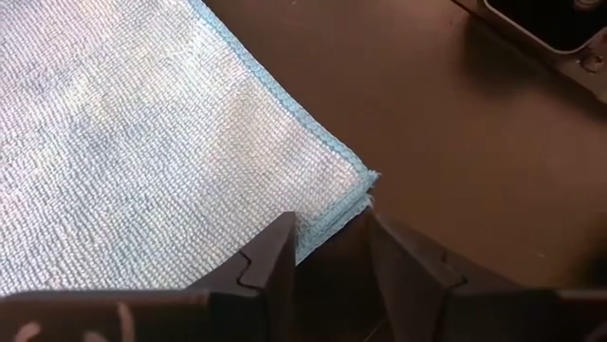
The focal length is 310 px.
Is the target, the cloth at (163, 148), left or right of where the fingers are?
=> left
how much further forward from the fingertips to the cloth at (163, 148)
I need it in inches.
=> 0.7 inches
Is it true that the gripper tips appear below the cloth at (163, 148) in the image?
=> yes
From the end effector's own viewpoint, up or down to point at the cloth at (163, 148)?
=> up
